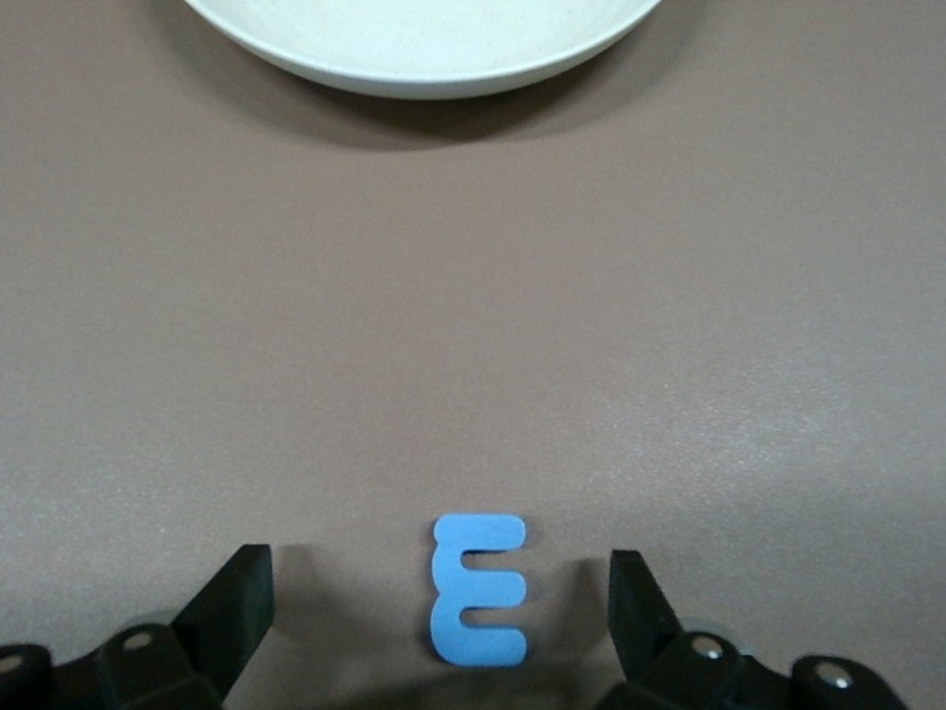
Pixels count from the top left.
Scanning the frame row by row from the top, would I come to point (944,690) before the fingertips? No
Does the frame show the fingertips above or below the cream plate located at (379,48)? Below
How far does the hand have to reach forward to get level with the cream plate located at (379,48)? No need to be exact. Around 5 cm
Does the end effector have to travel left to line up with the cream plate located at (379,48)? Yes
